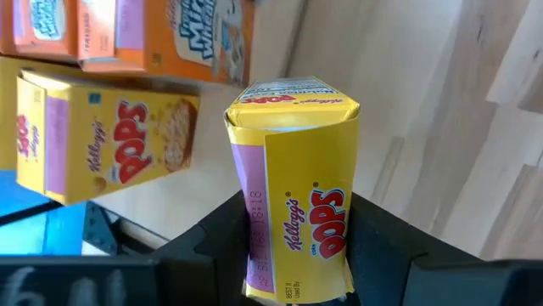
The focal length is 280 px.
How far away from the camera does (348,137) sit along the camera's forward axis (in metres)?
0.077

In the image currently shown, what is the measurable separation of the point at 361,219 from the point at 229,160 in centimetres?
18.3

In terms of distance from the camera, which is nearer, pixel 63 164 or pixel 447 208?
pixel 63 164

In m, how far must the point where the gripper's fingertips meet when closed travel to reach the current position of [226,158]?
0.154

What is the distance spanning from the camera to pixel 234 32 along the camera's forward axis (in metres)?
0.201

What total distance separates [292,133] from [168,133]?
179 millimetres

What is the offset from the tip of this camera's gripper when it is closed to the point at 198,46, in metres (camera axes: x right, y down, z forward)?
(-0.055, -0.085, 0.056)

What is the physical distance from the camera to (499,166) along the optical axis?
224 millimetres

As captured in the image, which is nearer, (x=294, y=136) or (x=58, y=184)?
(x=294, y=136)

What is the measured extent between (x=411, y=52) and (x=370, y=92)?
0.046 m

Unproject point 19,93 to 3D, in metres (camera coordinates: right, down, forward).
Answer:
(-0.145, -0.035, 0.155)

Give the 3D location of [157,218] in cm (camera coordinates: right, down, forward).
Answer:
(-12.1, 6.5, 28.5)

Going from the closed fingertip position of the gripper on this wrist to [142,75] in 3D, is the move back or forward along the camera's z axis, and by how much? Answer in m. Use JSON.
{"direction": "forward", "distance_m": 0.033}

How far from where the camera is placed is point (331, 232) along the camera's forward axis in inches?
3.36

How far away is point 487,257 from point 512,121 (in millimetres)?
117

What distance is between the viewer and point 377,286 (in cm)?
7.4

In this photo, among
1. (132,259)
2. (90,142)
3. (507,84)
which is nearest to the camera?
(132,259)

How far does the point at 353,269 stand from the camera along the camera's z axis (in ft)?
0.292

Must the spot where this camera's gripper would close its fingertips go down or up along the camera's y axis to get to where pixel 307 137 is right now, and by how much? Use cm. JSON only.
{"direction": "up", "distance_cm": 2.4}

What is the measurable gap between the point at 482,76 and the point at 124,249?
423 millimetres

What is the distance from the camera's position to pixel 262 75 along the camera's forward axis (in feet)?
0.765

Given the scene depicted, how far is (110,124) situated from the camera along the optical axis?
173 mm

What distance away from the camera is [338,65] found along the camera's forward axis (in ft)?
0.839

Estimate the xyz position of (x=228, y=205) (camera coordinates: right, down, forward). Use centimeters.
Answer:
(-1.4, 1.6, 8.7)

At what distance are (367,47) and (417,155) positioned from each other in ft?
0.349

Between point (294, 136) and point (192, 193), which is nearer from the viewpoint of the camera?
point (294, 136)

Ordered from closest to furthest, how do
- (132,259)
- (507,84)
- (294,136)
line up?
1. (132,259)
2. (294,136)
3. (507,84)
